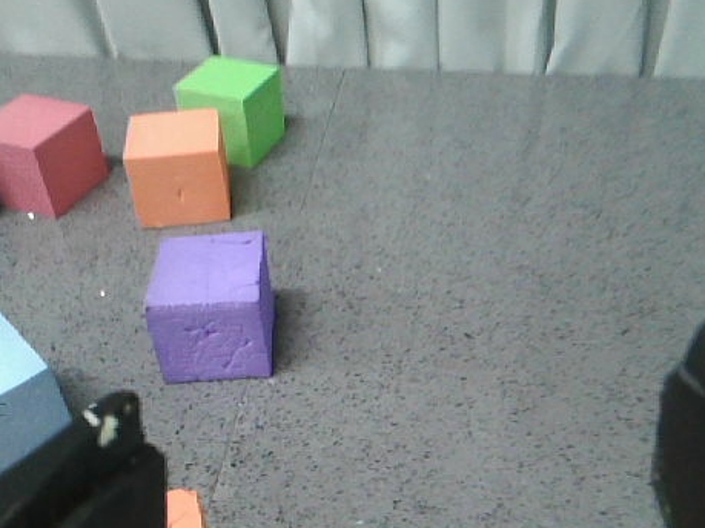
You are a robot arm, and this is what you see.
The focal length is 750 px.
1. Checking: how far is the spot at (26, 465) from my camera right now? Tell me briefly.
About 0.094m.
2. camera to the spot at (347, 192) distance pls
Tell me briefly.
About 0.568m from the camera.
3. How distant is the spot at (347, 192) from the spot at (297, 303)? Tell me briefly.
It comes to 0.123m.
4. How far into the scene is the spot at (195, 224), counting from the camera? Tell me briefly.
Close to 0.543m.
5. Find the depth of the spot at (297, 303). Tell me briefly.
Roughly 0.479m from the viewpoint.
